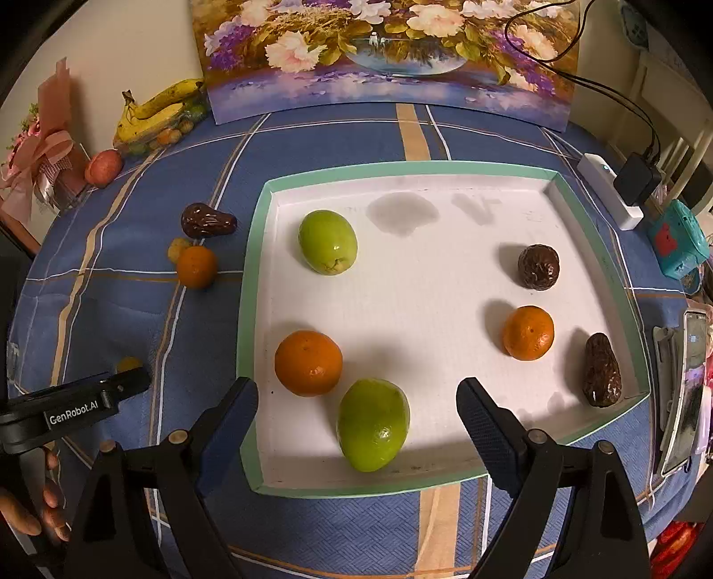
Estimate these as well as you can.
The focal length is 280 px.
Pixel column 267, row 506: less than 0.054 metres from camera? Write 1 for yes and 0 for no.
0
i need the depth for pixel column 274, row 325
0.178 metres
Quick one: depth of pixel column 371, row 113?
0.289 metres
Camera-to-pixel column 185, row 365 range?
0.171 metres
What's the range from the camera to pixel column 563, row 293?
0.171 metres
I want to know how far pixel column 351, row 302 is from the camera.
0.181 metres
